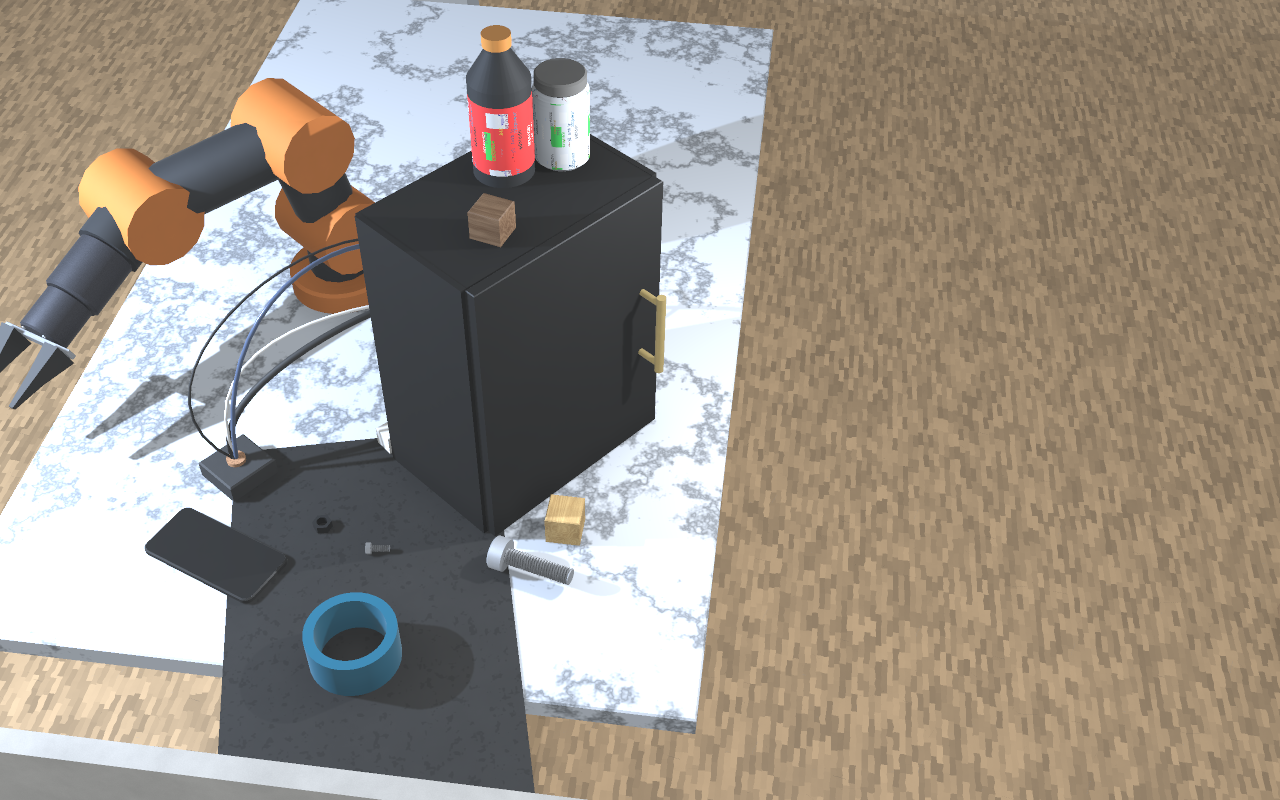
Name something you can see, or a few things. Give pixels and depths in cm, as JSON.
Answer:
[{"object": "cube", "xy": [565, 520], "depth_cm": 159.1}, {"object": "phone", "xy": [216, 555], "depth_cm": 158.6}]

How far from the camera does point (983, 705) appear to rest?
2.302 metres

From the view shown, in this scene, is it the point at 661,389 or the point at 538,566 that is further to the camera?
the point at 661,389

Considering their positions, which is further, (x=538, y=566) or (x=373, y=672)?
(x=538, y=566)

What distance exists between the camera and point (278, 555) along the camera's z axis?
62.49 inches

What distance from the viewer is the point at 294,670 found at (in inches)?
58.66

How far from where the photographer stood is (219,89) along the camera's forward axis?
11.575ft

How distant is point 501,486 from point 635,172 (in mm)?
379

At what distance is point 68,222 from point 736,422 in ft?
5.203

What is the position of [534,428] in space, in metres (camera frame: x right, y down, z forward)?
(-0.117, 0.032, 1.561)

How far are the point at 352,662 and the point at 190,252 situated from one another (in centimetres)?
79.1

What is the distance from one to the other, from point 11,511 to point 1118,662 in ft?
5.684

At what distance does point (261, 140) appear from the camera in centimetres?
168.9

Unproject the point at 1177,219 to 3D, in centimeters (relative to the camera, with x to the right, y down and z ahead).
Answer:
(123.5, -41.5, 322.3)

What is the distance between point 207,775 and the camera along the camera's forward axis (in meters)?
1.030

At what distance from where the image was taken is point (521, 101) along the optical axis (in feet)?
4.648

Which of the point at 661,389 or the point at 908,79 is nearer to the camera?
the point at 661,389

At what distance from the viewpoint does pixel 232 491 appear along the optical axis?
5.374 feet
